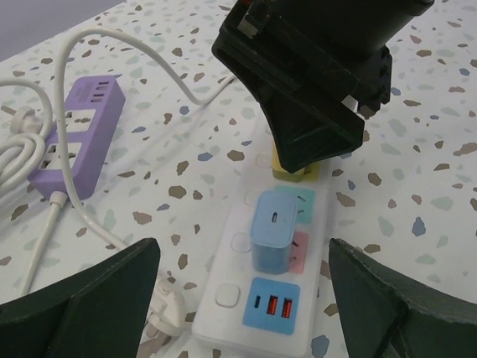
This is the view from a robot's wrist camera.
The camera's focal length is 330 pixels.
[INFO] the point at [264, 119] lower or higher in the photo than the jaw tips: higher
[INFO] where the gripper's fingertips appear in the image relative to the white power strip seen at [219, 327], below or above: above
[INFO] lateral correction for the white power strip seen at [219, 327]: left
